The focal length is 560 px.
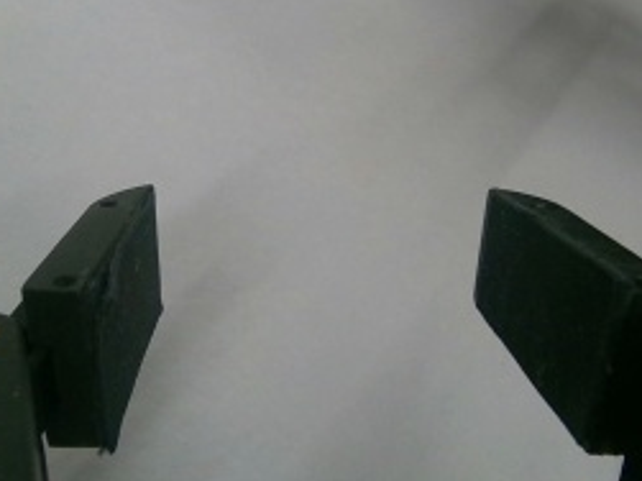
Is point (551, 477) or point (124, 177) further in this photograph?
point (551, 477)

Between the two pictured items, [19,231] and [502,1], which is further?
[502,1]

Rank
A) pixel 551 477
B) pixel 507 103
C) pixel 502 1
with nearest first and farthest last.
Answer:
pixel 551 477
pixel 507 103
pixel 502 1

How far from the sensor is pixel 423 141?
0.225 m

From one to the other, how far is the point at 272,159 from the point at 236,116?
1.9 centimetres

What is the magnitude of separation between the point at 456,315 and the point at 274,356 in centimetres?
7.0

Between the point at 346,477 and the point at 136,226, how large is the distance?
93 mm

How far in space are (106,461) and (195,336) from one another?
3.7 cm

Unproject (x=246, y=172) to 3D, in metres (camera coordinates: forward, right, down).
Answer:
(0.176, -0.024, -0.022)

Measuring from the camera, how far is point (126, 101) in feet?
0.543

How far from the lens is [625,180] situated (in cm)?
28.5

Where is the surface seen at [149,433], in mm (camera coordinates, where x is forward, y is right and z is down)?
(128, -40, 45)

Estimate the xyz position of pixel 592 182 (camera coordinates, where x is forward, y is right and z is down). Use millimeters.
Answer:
(270, 124, -27)

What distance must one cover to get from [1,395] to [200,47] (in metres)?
0.159

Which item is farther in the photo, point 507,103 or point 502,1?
point 502,1

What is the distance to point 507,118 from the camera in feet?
0.856

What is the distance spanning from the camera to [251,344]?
0.151 m

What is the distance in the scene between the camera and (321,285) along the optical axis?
0.559 feet

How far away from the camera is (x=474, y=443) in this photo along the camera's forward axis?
6.76 inches

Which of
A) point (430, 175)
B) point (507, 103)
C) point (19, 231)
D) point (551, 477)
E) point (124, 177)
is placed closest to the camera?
point (19, 231)

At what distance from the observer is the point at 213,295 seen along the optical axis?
15.2 cm

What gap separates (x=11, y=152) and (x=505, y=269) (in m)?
0.125

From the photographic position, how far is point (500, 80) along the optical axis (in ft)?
0.896
